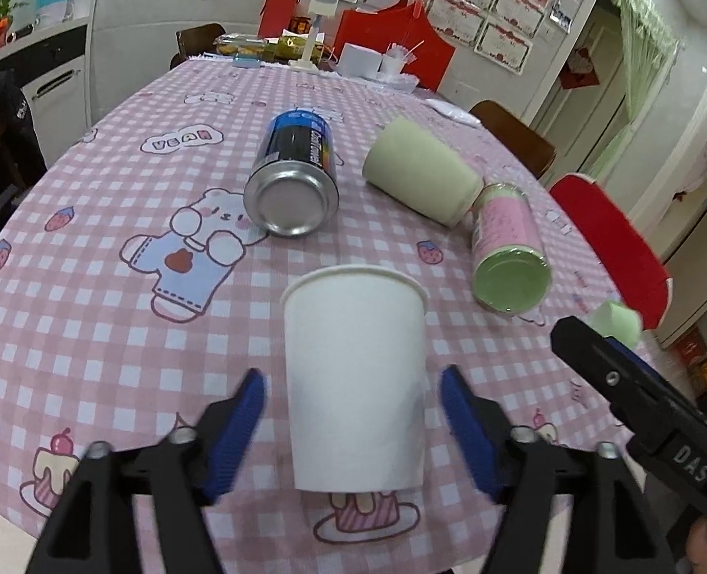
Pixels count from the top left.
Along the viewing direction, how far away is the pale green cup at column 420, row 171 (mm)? The pale green cup at column 420, row 171 sits about 274 millimetres away.
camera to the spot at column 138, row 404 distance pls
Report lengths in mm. I'd estimate 125 millimetres.
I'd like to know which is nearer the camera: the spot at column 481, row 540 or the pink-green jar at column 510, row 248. That would be the spot at column 481, row 540.
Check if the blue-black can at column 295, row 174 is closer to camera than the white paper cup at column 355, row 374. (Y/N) N
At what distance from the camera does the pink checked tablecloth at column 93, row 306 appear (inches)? It's 5.7 inches away.
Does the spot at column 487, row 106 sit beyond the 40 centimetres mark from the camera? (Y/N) Y
